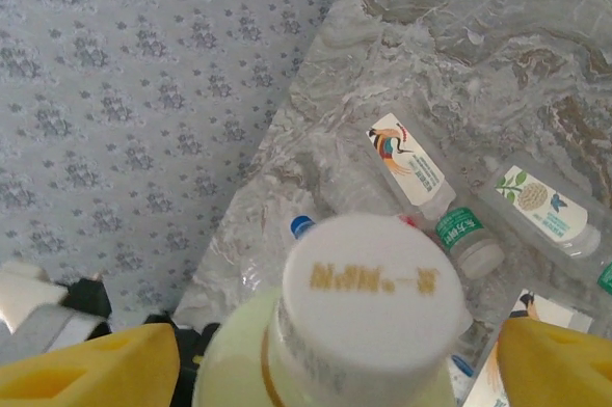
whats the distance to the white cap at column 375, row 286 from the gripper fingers 3.5 centimeters
